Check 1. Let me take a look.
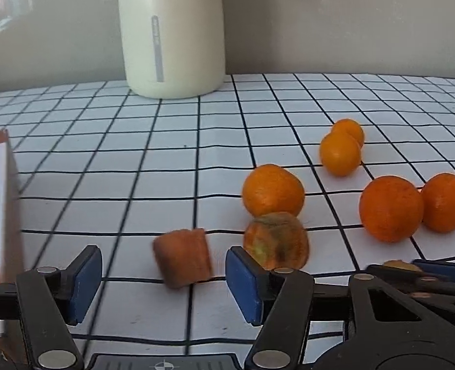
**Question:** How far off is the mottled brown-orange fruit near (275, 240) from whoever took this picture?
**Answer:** 0.184 m

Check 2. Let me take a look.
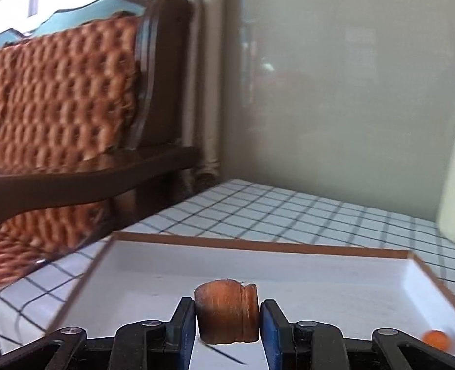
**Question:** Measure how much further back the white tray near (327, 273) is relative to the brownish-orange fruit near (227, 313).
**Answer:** 0.244 m

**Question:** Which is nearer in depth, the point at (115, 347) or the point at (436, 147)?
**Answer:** the point at (115, 347)

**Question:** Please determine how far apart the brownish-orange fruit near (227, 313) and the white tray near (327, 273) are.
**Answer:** 0.271 m

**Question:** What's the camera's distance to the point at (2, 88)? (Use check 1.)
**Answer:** 0.548 m

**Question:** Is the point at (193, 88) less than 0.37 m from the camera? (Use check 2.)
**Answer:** nope

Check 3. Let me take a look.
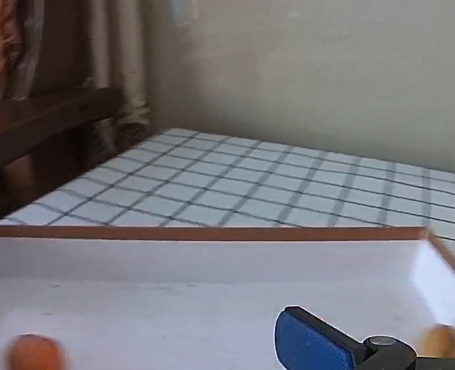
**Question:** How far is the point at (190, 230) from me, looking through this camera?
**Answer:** 0.344 m

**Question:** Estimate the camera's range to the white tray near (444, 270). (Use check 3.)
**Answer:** 0.322 m

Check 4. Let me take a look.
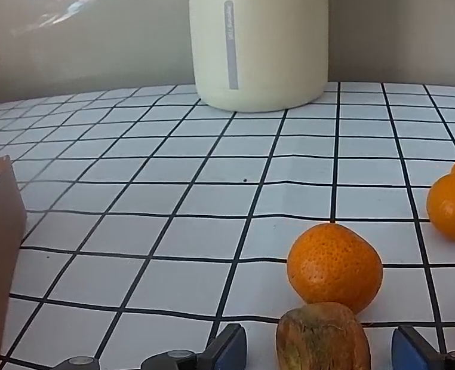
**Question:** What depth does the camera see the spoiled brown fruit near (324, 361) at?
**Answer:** 0.132 m

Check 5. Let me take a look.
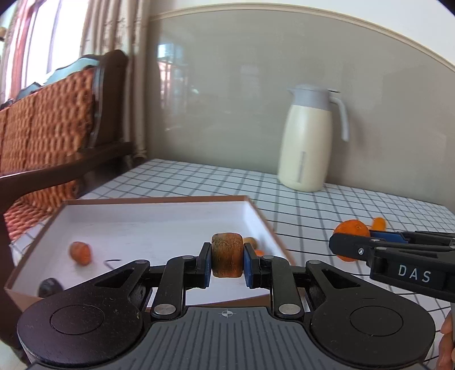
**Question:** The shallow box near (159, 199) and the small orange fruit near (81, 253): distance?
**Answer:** 0.157 m

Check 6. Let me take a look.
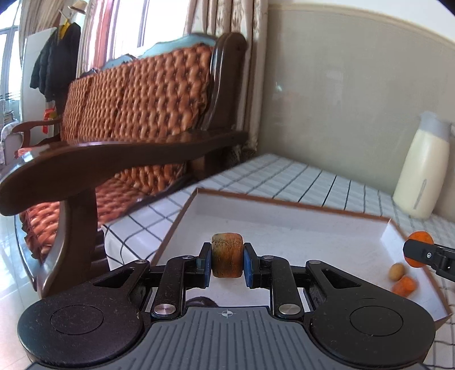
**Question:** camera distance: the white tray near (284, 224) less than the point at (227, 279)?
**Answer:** nope

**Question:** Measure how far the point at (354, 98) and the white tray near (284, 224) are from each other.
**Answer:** 0.491 m

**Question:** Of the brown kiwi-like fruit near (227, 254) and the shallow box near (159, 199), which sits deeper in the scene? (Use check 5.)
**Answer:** the shallow box

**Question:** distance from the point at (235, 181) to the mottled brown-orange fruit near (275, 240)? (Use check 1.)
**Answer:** 0.104 m

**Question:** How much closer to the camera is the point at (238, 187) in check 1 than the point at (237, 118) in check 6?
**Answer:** 0.417 m

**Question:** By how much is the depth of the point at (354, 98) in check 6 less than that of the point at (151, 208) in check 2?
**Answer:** 0.193 m

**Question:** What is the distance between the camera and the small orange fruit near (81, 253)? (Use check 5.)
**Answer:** 0.223 m

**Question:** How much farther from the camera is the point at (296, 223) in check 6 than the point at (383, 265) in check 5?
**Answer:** 0.218 m

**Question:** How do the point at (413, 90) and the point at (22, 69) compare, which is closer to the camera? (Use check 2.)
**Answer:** the point at (413, 90)

